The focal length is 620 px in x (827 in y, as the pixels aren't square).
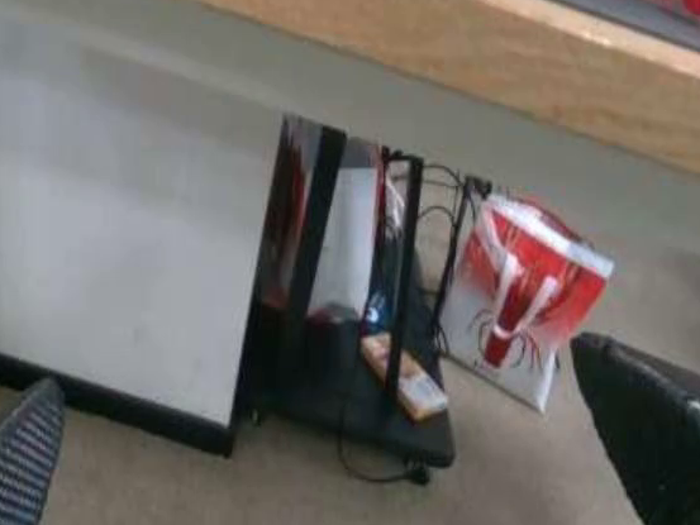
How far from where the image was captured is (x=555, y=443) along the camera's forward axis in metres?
1.393

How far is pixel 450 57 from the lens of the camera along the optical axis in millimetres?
178

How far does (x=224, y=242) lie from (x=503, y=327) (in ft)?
2.407

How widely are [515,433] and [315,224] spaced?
62.8 cm

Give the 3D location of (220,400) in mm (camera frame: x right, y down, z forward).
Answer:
(-214, 174, 998)

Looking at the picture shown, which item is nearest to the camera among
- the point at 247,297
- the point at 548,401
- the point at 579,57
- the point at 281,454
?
the point at 579,57

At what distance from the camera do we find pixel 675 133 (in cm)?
18.6

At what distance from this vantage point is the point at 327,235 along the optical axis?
1125 millimetres

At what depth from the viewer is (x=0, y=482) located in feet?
0.286

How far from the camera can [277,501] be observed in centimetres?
100.0

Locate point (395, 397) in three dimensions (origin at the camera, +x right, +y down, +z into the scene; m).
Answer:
(0.082, 0.191, 1.155)

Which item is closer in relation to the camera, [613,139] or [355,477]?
[613,139]

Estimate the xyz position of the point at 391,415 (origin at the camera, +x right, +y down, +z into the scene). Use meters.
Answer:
(0.074, 0.213, 1.140)

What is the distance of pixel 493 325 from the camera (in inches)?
55.67

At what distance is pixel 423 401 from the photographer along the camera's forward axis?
1171 millimetres

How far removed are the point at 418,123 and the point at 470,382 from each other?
129.4 centimetres

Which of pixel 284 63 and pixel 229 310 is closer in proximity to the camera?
pixel 284 63

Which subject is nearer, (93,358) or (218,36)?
(218,36)

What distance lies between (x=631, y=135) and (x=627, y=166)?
1.7 cm

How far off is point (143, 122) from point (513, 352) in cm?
91.7

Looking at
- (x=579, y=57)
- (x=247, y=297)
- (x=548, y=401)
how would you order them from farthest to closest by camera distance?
(x=548, y=401) → (x=247, y=297) → (x=579, y=57)

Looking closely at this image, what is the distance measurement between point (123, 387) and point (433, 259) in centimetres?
98.1

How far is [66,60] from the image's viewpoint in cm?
79.7
